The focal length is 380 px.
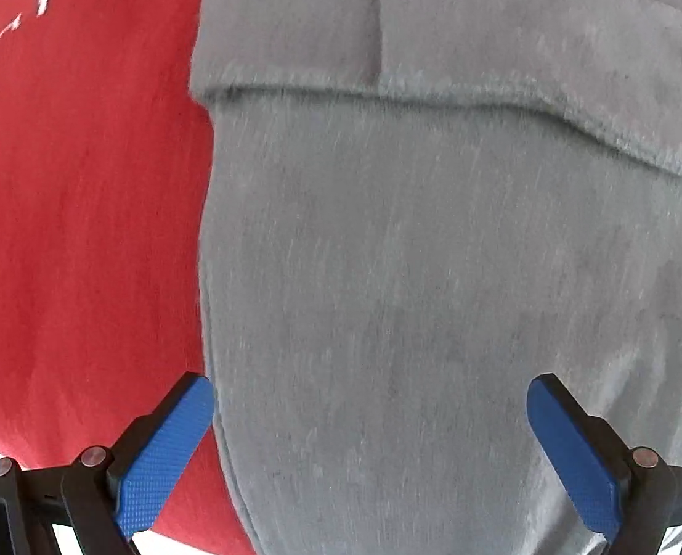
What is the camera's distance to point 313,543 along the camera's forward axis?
0.165 m

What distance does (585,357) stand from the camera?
14.2 centimetres

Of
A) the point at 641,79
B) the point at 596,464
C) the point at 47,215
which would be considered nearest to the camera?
the point at 596,464

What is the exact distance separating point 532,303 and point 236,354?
128 mm

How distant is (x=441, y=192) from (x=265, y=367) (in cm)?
10.5

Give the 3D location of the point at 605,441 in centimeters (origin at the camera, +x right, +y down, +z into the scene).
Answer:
(5.9, 3.8, 6.5)

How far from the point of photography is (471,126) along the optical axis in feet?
0.496

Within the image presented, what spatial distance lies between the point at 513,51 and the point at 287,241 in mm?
138

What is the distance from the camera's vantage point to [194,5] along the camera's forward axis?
0.543 ft

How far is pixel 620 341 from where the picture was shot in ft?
0.461

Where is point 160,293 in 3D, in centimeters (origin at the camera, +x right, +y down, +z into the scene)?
(-8.4, 0.8, 16.3)

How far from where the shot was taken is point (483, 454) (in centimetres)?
15.0

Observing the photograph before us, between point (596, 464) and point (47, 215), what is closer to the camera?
point (596, 464)

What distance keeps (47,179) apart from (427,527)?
288 mm

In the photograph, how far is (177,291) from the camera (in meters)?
0.162

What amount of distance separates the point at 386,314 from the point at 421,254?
0.092 feet

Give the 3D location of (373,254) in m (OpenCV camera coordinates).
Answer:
(0.013, -0.009, 0.154)

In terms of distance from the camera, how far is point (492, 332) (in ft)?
0.481

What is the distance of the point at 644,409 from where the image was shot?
138mm

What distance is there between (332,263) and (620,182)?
143mm

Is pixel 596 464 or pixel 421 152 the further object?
pixel 421 152

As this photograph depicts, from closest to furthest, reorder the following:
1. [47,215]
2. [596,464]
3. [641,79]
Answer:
1. [596,464]
2. [641,79]
3. [47,215]
